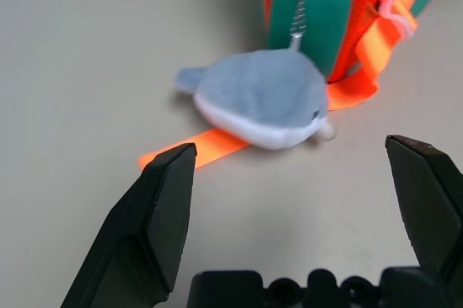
What width must the gripper clear to close on the fish?
[A] 80mm [B] 48mm
[A]
depth of the fish
[A] 806mm [B] 410mm [C] 209mm [D] 106mm
[C]
